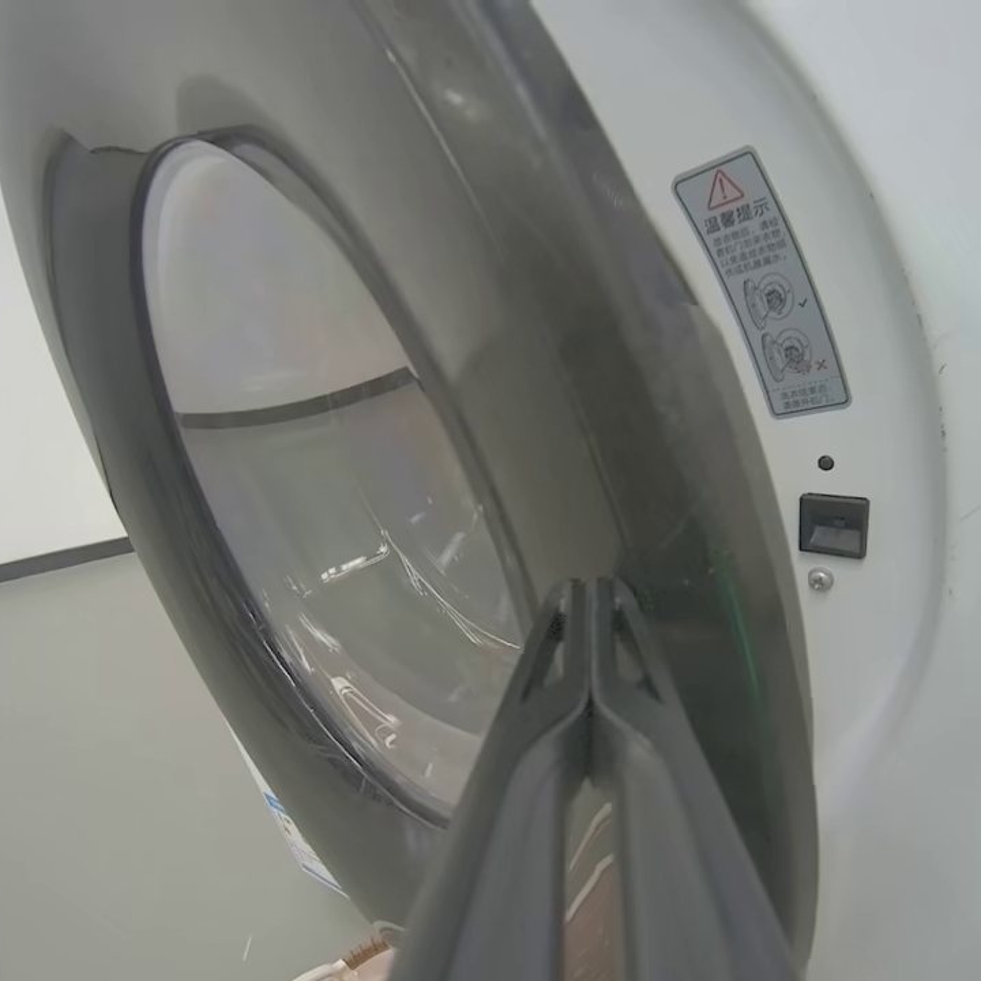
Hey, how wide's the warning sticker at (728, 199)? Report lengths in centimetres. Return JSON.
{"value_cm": 2.6}
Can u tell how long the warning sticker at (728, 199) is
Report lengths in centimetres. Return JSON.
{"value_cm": 8.9}
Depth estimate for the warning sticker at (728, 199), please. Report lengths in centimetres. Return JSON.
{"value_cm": 21.8}
